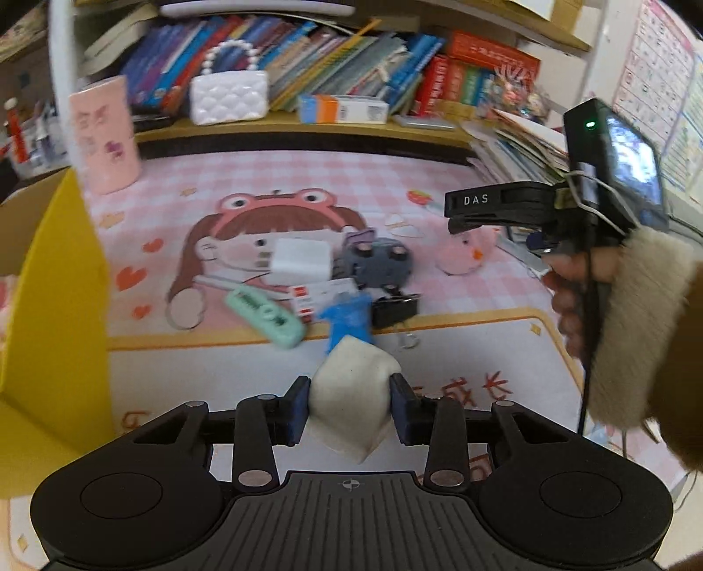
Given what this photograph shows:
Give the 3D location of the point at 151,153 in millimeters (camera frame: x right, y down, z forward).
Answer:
(-352, -264, 452)

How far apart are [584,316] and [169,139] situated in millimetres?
615

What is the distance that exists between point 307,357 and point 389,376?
118 mm

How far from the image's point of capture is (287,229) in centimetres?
34.5

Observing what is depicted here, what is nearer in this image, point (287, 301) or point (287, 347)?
point (287, 347)

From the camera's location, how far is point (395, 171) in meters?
0.481

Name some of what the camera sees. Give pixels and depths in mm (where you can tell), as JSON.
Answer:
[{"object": "mint green thermometer", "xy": [263, 312], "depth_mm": 243}, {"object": "black binder clip", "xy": [396, 309], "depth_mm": 266}, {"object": "grey-blue toy", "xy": [383, 260], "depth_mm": 276}, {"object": "pink cup", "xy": [105, 135], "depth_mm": 303}, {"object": "white charger", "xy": [301, 260], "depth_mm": 274}, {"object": "yellow box", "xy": [56, 307]}]

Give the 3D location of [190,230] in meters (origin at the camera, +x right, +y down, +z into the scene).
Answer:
(-0.179, -0.081, 0.324)

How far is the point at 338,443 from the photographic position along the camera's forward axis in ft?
0.417

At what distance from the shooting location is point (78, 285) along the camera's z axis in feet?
0.581

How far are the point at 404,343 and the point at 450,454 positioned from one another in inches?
7.72

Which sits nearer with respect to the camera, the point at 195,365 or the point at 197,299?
the point at 195,365

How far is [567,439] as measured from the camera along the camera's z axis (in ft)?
0.219

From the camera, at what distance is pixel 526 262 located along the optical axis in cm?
36.8

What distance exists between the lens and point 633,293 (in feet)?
0.401

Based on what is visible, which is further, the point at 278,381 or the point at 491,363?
the point at 491,363

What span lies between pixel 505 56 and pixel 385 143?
339 millimetres

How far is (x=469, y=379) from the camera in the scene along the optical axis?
0.815 feet
